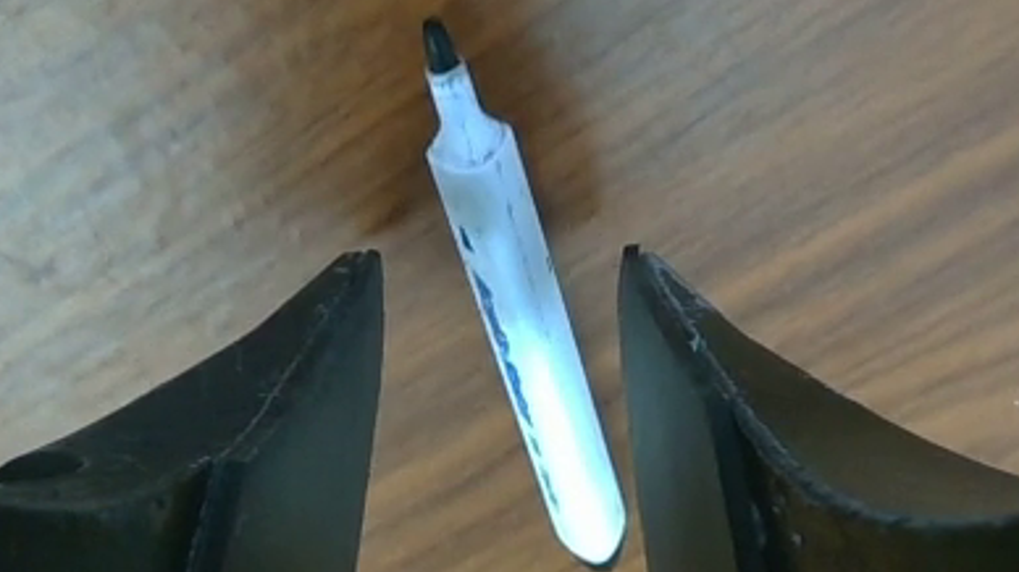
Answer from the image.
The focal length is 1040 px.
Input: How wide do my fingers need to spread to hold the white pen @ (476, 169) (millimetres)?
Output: Probably around 13 mm.
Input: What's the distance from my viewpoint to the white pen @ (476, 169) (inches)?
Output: Its depth is about 6 in.
